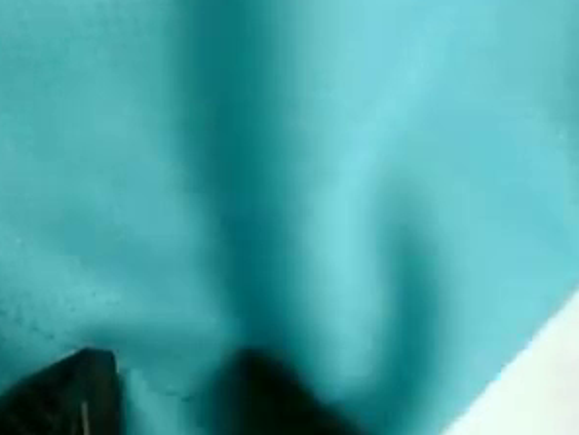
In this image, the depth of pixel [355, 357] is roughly 13.0 cm.
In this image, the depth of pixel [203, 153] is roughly 11.5 cm.
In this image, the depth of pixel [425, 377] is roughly 13.4 cm.
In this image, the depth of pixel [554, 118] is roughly 12.6 cm.
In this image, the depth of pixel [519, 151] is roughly 12.7 cm.
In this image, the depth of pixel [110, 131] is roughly 11.2 cm.
